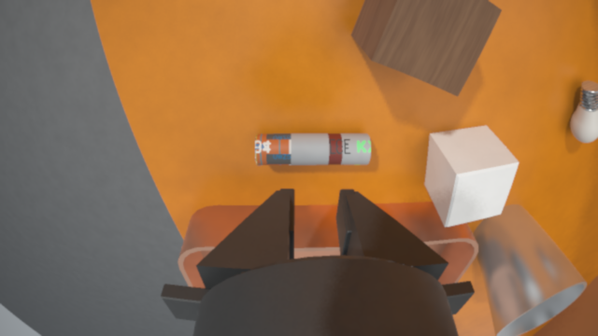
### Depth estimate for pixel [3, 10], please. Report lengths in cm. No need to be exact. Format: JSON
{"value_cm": 60}

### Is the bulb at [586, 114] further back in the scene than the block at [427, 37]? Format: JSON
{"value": true}

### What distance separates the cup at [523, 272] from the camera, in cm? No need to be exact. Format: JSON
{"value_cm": 17}

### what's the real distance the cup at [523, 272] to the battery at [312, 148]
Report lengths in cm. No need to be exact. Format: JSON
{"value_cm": 18}

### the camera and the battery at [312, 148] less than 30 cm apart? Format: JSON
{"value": true}

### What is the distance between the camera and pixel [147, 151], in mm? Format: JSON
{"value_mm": 182}

